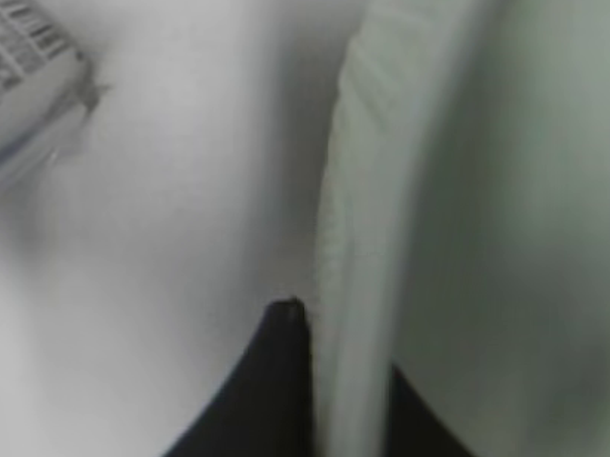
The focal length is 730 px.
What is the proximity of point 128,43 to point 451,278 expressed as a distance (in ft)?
0.283

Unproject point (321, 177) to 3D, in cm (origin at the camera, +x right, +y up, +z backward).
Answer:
(0.4, 1.1, -16.1)

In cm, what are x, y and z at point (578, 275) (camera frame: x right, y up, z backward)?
(6.1, -1.0, -16.6)

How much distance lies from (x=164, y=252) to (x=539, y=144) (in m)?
0.086

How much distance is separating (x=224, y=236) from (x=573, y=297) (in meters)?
0.080

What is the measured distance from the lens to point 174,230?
0.163 meters

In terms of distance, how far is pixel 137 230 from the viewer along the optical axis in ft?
0.533

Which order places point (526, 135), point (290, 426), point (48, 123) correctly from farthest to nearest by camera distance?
point (526, 135), point (48, 123), point (290, 426)

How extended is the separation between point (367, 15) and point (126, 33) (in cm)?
4.9

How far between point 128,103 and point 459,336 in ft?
0.295

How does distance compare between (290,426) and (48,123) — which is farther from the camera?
(48,123)

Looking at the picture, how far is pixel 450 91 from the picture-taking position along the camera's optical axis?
0.499ft

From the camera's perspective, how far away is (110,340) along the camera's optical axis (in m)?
0.172

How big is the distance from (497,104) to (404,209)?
0.030 metres

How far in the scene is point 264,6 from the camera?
146 millimetres

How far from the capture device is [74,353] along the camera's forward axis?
0.568 feet

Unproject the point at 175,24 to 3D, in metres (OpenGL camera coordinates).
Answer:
(-0.026, 0.042, -0.146)

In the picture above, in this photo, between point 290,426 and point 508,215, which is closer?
point 290,426

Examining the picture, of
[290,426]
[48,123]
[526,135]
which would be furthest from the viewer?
[526,135]

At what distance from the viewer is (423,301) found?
0.544 ft

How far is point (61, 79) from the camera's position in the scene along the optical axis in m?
0.133

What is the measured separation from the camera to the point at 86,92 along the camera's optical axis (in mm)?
149
